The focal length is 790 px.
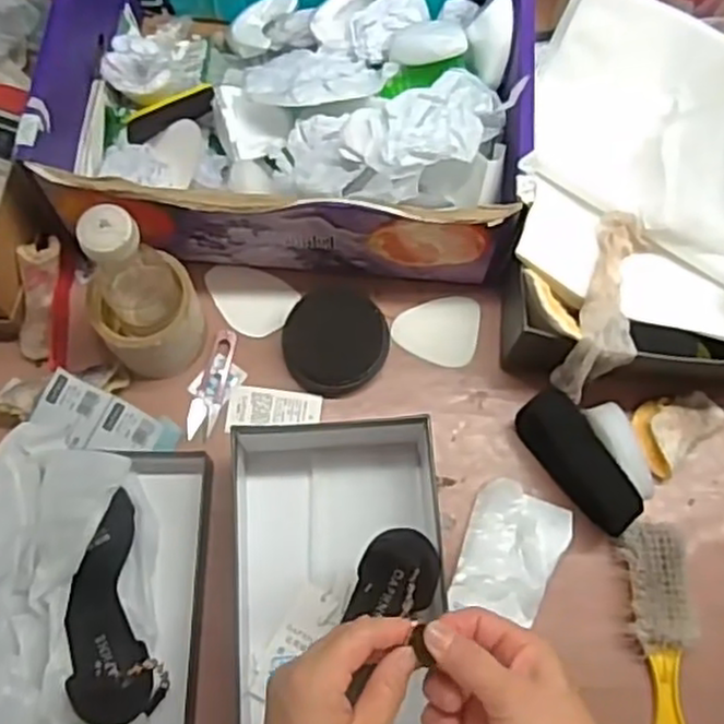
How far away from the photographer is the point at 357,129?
64.6 cm

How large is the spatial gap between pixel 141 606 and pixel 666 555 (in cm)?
42.6

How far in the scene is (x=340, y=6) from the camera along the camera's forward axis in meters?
0.734

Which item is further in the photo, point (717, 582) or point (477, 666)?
point (717, 582)

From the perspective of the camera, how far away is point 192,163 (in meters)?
0.720

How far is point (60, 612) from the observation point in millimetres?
599

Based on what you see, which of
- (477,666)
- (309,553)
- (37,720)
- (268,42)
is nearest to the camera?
(477,666)

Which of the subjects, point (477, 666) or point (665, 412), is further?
point (665, 412)

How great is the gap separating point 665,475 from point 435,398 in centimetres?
20.8

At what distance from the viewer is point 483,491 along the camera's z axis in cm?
67.9

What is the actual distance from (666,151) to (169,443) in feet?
1.591

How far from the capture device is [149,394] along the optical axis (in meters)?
0.699

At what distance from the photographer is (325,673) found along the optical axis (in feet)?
1.292

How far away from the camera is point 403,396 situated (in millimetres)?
715

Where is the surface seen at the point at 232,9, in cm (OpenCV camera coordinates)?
(-13.3, -36.1, 81.8)

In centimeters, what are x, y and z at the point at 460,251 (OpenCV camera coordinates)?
(8.5, -9.5, 68.2)

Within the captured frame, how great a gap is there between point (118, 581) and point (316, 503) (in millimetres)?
170

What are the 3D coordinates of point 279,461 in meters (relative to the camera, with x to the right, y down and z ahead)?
(-0.072, 0.086, 0.681)

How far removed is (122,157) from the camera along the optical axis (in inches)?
28.34

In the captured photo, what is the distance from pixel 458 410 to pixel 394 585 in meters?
0.187

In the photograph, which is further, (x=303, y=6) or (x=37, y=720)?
(x=303, y=6)

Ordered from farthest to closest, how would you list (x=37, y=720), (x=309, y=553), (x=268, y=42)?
(x=268, y=42) → (x=309, y=553) → (x=37, y=720)

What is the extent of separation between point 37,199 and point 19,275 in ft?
0.223
